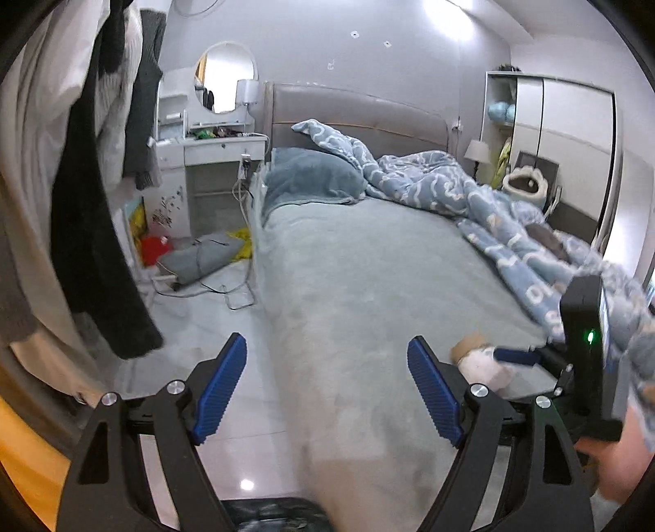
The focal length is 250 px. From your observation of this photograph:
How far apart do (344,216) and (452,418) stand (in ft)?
2.375

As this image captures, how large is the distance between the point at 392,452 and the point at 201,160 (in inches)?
58.50

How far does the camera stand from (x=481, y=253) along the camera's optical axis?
2.002ft

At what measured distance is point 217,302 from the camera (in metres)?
1.011

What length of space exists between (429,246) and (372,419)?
1.609ft

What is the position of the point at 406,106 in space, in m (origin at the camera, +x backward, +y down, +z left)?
(-1.567, -1.274, -0.623)

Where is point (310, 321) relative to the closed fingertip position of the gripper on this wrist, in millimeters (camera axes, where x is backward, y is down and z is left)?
(-246, 42, 23)

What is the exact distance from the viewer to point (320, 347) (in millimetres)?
330

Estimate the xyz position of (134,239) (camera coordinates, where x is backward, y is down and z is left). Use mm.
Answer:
(-1046, -171, 1021)

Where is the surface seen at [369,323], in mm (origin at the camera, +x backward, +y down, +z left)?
(-347, 74, -62)

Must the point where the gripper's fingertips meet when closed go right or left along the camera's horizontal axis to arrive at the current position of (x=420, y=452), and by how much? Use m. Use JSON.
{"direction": "right", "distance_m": 0.089}

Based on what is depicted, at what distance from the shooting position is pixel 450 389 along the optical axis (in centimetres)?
7.7

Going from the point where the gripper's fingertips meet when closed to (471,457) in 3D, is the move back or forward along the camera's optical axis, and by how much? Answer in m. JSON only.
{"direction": "back", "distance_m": 0.085}

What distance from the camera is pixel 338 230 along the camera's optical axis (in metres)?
0.642

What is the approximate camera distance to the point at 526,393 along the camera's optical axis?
219mm

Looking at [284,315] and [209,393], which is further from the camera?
[284,315]

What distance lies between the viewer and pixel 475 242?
0.620 metres

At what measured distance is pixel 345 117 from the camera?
1.445m

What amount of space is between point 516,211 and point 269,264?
0.939 m

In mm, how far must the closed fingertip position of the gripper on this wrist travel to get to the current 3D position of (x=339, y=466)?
185

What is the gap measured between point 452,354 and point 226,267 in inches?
47.01

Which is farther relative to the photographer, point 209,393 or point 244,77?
point 244,77

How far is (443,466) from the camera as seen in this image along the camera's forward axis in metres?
0.162

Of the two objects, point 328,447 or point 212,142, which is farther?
point 212,142

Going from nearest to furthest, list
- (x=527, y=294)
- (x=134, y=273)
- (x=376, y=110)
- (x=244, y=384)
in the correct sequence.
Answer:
(x=527, y=294), (x=244, y=384), (x=134, y=273), (x=376, y=110)

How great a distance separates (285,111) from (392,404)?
1.612m

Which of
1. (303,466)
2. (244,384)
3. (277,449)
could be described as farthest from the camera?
(244,384)
